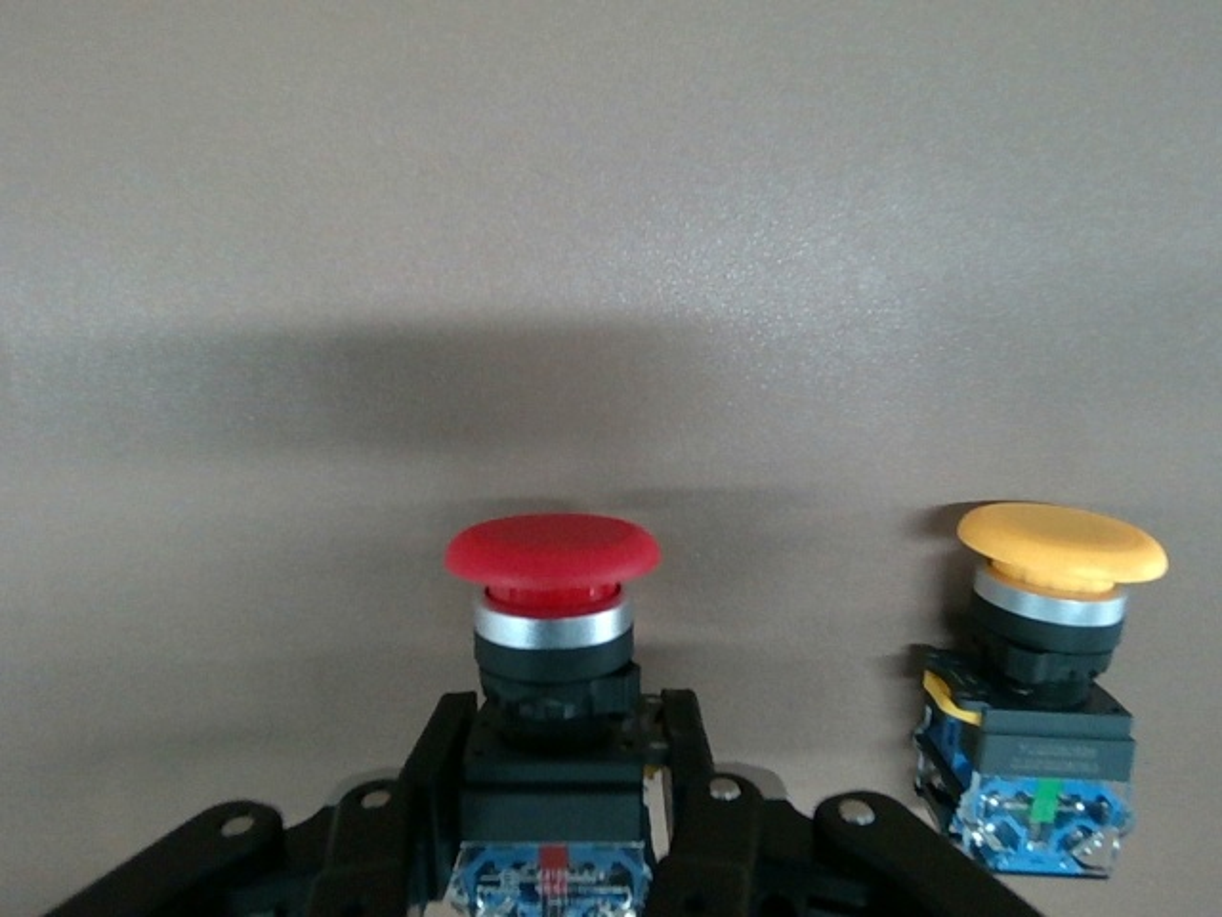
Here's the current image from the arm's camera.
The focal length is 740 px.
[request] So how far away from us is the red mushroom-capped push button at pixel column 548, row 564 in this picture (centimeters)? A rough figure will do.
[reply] Roughly 13 cm from the viewpoint.
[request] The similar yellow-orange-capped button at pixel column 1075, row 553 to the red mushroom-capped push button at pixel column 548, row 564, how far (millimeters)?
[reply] 105 mm or so.
